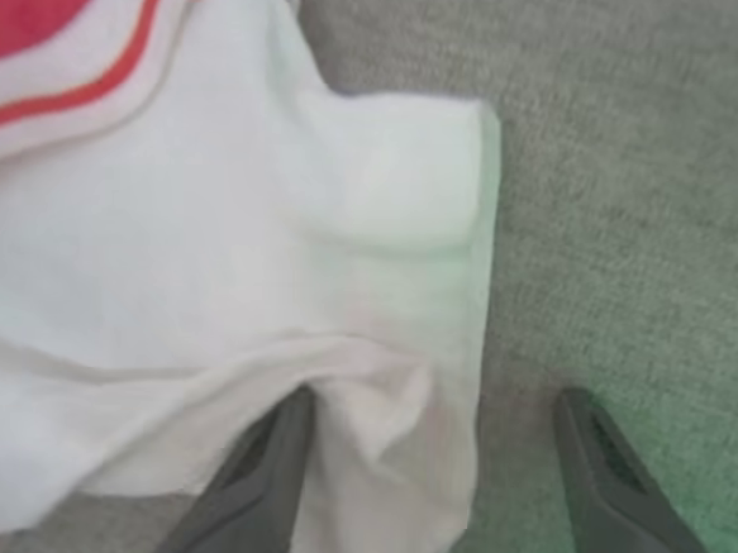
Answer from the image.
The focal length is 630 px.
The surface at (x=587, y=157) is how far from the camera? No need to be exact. 107 mm
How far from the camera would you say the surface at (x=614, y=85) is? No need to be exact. 105 mm
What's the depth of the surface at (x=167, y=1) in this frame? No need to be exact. 108 mm
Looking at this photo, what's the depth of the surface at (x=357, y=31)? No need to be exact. 115 mm
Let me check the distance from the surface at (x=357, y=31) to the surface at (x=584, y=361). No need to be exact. 72 mm
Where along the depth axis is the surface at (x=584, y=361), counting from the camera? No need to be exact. 108 mm
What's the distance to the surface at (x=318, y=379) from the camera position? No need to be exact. 103 mm
